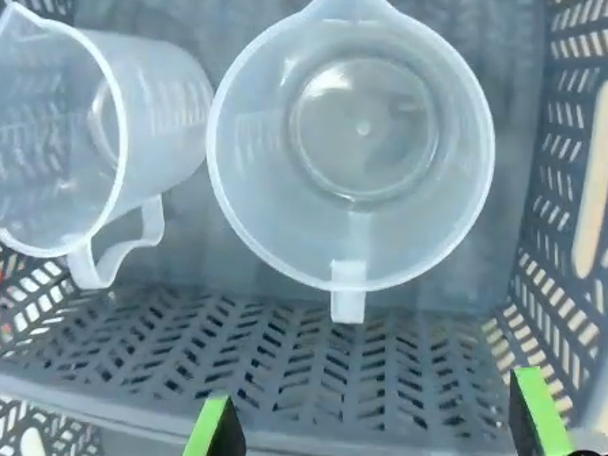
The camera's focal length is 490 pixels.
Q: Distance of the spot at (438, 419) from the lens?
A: The depth is 7.5 inches.
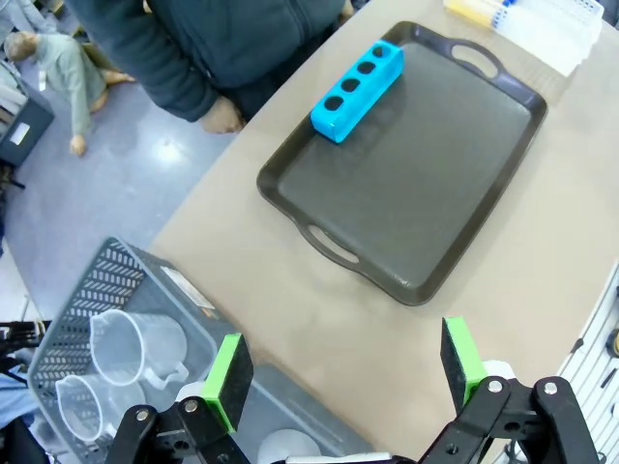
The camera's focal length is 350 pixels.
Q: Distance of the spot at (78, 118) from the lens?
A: The depth is 65.2 inches.
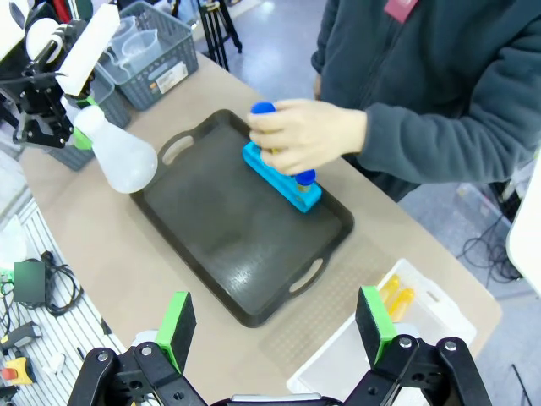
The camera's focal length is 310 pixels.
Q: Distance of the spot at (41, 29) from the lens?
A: The depth is 6.3 inches.
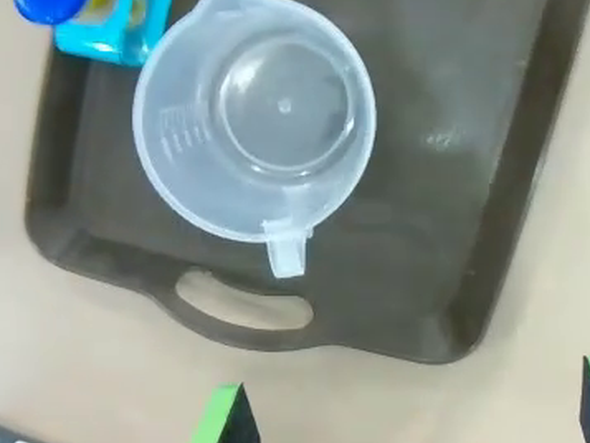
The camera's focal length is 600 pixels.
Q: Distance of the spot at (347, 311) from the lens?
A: The depth is 14.3 inches.
